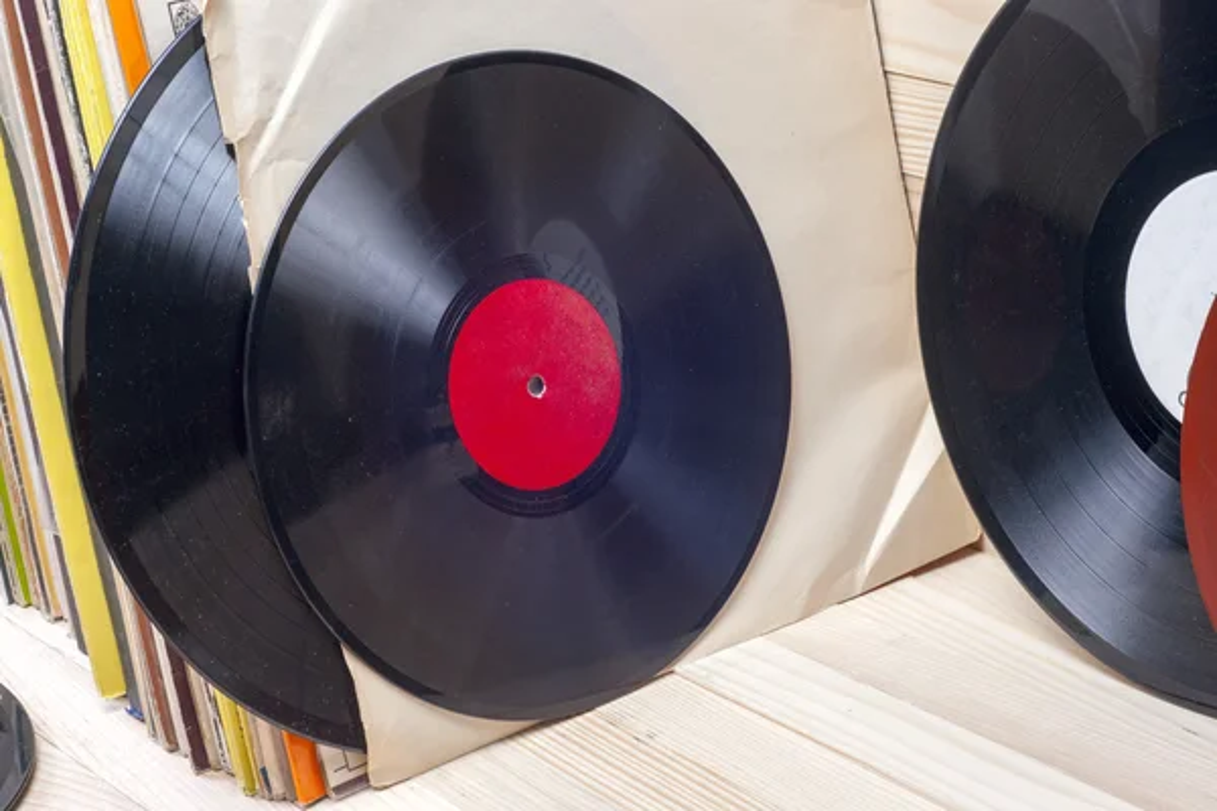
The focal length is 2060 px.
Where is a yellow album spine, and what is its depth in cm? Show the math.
Position in the image: (236, 743)
Endpoints: (218, 690), (252, 795)
Apparent span = sqrt((252 - 218)^2 + (795 - 690)^2) = 110 px
Actual span ≈ 5.0 cm
Distance = focal length * actual span / apparent span = 2060 * 5.0 / 110 = 93.6 cm
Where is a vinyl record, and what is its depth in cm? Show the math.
Position in the image: (187, 410)
Endpoints: (145, 82), (260, 714)
Apparent span = sqrt((260 - 145)^2 + (714 - 82)^2) = 642 px
Actual span ≈ 27.2 cm
Distance = focal length * actual span / apparent span = 2060 * 27.2 / 642 = 87.3 cm
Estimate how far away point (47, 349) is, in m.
0.99
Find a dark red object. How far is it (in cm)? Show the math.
Position in the image: (534, 384)
Endpoints: (534, 280), (534, 489)
Apparent span = 489 - 280 = 209 px
Actual span ≈ 9.4 cm
Distance = focal length * actual span / apparent span = 2060 * 9.4 / 209 = 92.7 cm
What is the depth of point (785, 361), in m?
1.02
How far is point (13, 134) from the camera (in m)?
0.96
